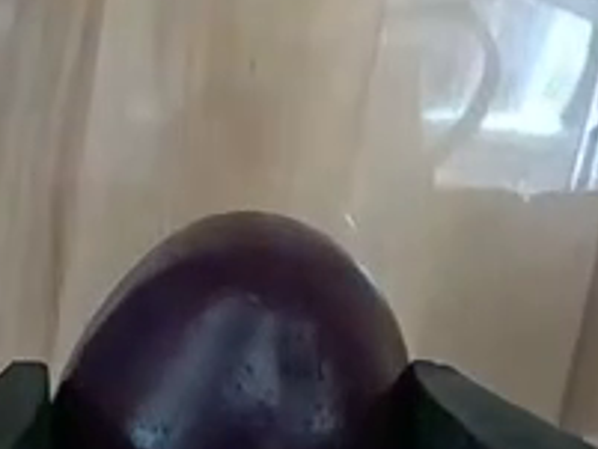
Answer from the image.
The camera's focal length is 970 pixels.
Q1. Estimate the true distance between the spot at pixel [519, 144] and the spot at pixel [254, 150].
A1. 40 millimetres.

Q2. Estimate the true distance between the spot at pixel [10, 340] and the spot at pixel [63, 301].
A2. 12 millimetres.

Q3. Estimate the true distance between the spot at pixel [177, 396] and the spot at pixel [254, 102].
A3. 68 millimetres.

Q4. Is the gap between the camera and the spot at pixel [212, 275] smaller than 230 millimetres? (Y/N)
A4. Y.

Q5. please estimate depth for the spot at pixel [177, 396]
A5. 98 millimetres.

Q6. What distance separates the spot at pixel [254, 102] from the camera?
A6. 155 millimetres.

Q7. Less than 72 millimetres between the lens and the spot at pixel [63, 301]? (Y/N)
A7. N.

